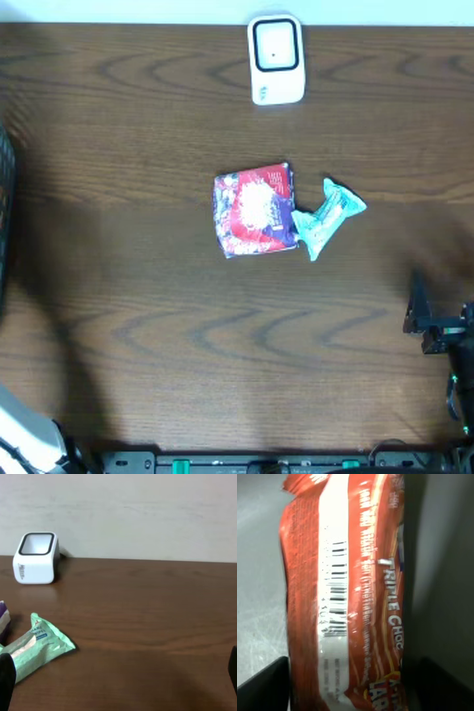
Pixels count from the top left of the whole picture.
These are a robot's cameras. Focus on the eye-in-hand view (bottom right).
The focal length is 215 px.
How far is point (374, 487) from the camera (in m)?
0.07
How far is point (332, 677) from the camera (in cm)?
6.5
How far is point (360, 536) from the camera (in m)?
0.07
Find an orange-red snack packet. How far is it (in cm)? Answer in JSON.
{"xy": [364, 552], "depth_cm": 6.8}
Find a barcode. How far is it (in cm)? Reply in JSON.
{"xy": [334, 587], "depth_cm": 6.5}
